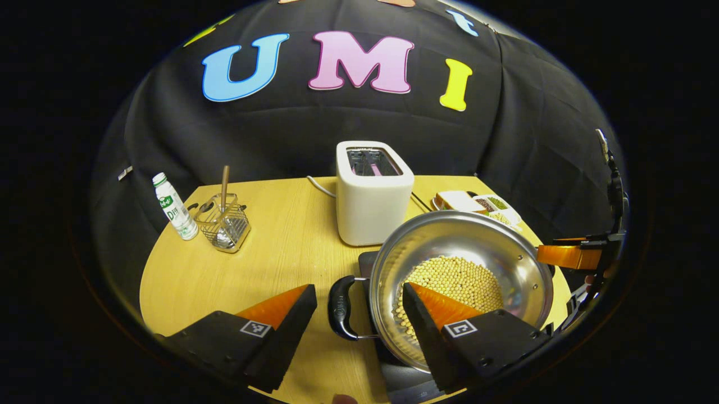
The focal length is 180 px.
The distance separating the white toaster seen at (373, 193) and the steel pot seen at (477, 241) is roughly 19.0 cm.
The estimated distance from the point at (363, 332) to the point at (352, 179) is 26.9 cm.
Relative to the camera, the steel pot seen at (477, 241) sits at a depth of 24.4 cm.
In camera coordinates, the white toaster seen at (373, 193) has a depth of 27.3 cm.
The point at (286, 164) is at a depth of 65.2 cm.
